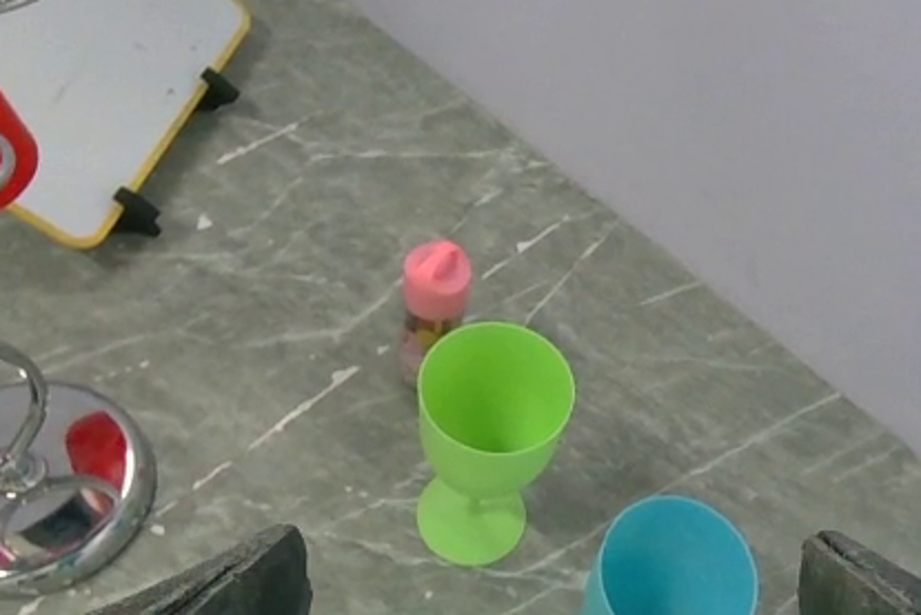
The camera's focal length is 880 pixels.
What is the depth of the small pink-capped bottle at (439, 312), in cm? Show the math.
Actual span ≈ 3.7 cm
Opposite edges: (406, 311), (464, 314)
Apparent span = √((464 - 406)² + (314 - 311)²) = 58 px
Depth = focal length × actual span / apparent span = 880 × 3.7 / 58 = 56.1 cm
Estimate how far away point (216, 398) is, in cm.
60.8
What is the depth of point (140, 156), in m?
0.659
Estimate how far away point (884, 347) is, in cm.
66.1
